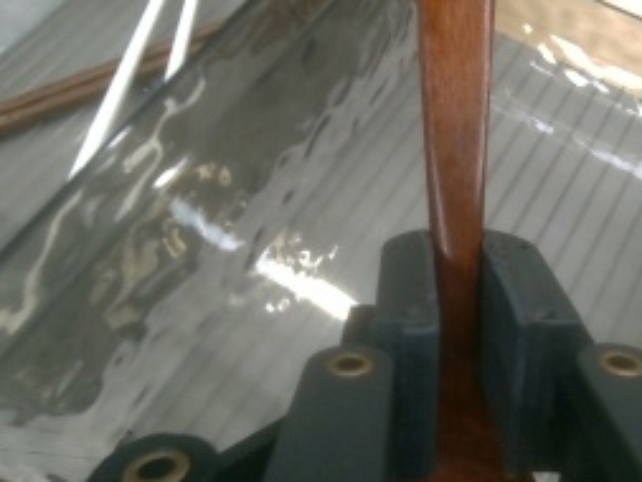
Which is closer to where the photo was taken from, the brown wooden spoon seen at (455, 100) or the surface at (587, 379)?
The surface at (587, 379).

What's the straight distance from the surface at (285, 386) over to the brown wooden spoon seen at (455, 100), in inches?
Around 6 inches.

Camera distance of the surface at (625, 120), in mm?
Around 228 millimetres.

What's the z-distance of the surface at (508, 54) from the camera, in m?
Around 0.25 metres.

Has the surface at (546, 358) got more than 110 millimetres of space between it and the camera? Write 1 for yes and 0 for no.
0

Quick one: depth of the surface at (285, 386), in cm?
Around 20 centimetres.

